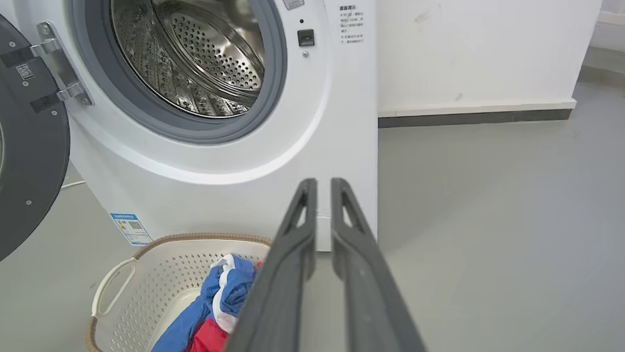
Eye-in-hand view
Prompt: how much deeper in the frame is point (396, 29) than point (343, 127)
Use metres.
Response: 0.435 meters

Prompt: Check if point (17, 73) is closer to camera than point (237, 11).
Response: Yes

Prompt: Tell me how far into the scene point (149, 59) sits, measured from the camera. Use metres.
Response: 0.773 meters

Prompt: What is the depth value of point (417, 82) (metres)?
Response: 1.017 meters

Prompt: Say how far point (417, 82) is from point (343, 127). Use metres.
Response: 0.650 meters

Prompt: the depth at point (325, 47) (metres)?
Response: 0.432 meters

